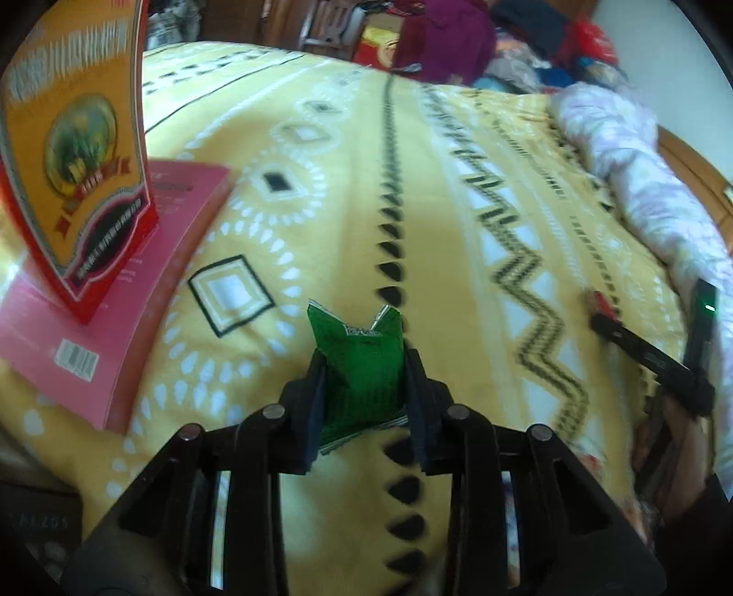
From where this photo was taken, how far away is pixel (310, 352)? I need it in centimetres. 12.5 centimetres.
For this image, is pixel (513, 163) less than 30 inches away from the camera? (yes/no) Yes.
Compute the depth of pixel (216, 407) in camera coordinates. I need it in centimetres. 9.5 centimetres.
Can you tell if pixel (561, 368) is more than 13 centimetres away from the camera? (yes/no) Yes.
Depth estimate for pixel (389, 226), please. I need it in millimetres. 199 millimetres.
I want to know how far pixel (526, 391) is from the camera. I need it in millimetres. 152 millimetres.
